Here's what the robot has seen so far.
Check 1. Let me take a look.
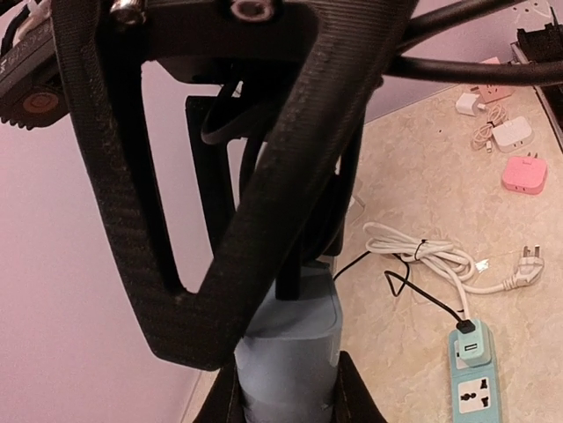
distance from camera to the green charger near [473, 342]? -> 0.233 m.
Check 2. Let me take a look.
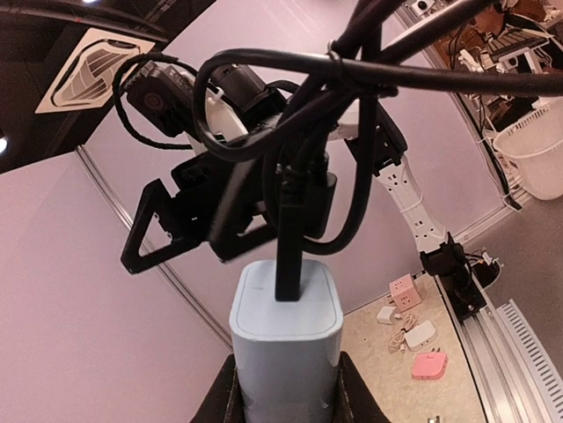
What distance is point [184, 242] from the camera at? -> 0.245 m.
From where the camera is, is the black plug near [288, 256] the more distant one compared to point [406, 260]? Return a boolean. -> False
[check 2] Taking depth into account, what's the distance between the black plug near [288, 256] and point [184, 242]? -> 0.186 m.
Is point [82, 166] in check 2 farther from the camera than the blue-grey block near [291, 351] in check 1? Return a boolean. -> True
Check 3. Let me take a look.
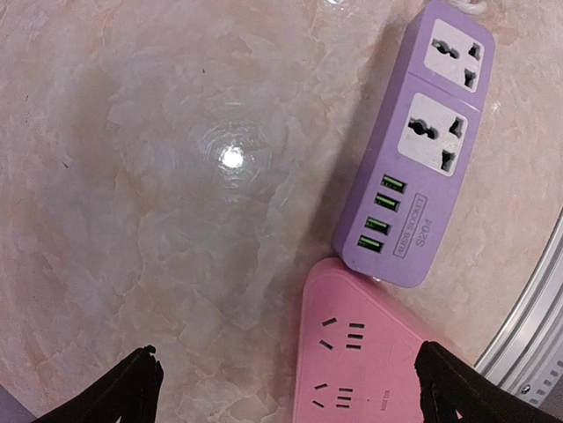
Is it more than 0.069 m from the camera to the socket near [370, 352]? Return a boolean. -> True
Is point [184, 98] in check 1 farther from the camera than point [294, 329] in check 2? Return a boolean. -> True
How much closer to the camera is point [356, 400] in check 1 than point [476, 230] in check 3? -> 0.112 m.
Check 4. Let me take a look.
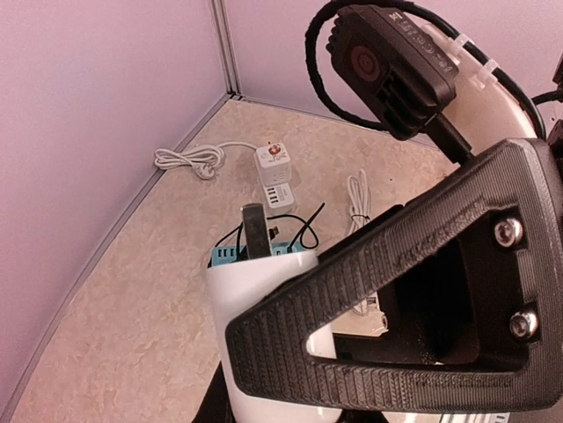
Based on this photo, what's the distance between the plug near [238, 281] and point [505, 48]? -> 0.741 m.
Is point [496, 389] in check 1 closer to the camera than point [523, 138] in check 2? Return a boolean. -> True
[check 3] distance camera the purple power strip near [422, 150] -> 0.142 m.
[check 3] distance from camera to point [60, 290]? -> 0.185 m.
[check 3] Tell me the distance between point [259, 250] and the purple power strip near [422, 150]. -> 0.105 m.
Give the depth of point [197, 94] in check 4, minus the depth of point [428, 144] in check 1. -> 0.225 m.
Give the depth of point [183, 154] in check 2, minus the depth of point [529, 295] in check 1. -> 0.602 m.
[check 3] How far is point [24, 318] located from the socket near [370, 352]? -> 0.270 m.
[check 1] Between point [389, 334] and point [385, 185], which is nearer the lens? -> Point [389, 334].
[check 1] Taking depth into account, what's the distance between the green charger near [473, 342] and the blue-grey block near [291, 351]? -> 0.257 m.
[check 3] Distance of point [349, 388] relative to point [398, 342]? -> 0.039 m.
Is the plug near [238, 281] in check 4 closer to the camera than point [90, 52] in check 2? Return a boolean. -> True
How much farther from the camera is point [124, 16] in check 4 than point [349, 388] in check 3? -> 0.318 m.
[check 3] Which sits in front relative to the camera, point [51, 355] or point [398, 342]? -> Point [398, 342].
